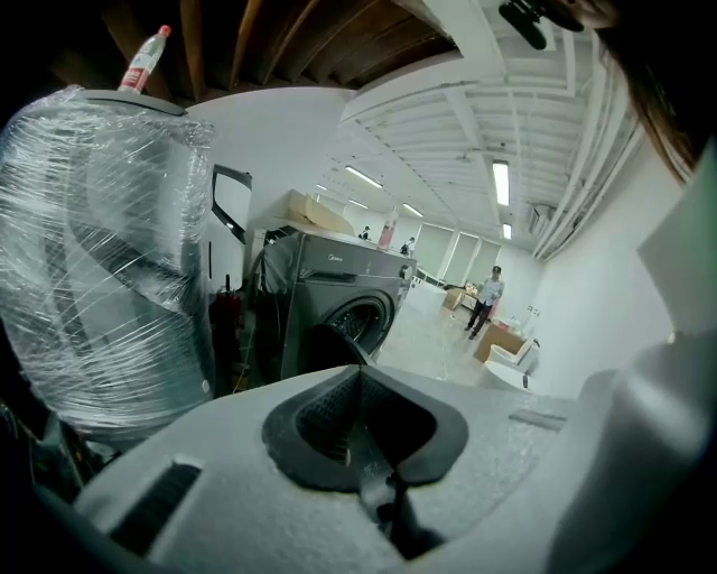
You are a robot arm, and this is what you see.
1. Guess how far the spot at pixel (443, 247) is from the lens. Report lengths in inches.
Its depth is about 213.9 inches.
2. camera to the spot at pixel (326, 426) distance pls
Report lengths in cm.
Depth: 7.4 centimetres.
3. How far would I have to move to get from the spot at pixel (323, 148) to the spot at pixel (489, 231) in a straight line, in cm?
It comes to 542.4 centimetres.
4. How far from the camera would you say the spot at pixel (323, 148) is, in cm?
Estimated at 154.6 centimetres.
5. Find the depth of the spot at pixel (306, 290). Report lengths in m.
That's 0.476 metres.
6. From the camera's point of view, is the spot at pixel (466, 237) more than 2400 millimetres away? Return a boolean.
True
